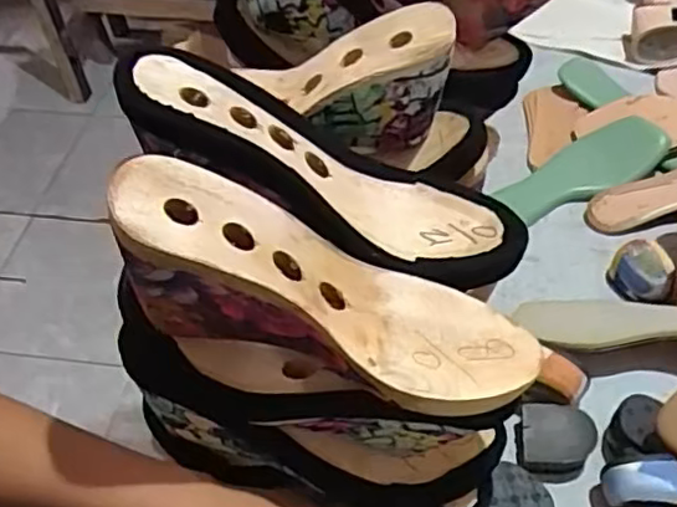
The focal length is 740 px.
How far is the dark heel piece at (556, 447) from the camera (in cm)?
61.3
